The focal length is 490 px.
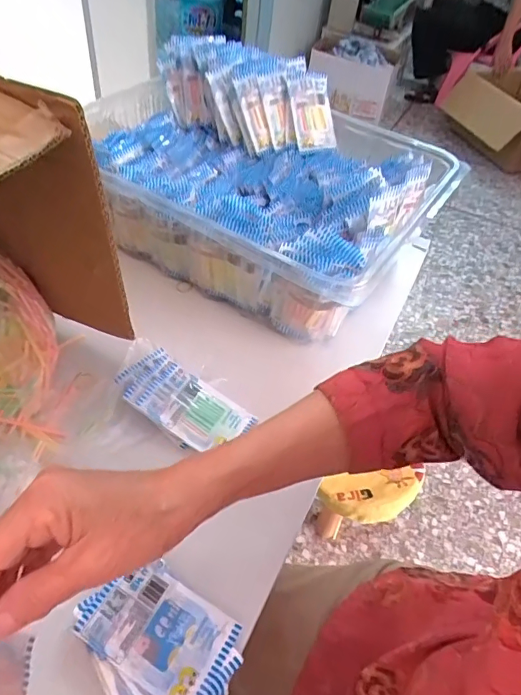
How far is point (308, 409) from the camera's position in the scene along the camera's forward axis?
0.33 metres

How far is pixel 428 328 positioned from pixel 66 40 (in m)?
1.34

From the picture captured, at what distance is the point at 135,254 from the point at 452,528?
37.92 inches

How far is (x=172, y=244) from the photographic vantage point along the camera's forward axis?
57.4 cm

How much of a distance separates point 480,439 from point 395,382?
64 mm

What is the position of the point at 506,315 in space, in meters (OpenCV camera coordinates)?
(0.875, -0.112, 1.732)

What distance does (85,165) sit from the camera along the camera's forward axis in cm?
36.1

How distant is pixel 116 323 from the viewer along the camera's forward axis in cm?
49.7

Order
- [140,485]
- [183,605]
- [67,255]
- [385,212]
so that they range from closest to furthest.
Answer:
[140,485]
[183,605]
[67,255]
[385,212]

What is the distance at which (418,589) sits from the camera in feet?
1.41

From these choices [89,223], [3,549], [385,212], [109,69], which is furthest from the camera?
[109,69]

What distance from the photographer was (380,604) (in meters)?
0.46

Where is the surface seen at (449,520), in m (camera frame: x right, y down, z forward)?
(0.446, 0.408, 1.152)

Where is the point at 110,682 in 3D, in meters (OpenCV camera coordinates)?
(-0.101, 0.227, 0.331)

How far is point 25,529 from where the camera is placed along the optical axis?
0.786 feet

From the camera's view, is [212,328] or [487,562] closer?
[212,328]

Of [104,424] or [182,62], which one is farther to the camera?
[182,62]

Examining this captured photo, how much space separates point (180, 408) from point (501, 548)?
98.6cm

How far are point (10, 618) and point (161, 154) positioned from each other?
57.7 centimetres

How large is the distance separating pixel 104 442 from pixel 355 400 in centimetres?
24.3

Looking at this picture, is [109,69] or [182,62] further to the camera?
[109,69]

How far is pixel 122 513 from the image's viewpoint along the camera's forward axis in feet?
0.83

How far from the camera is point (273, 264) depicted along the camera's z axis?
1.539 feet
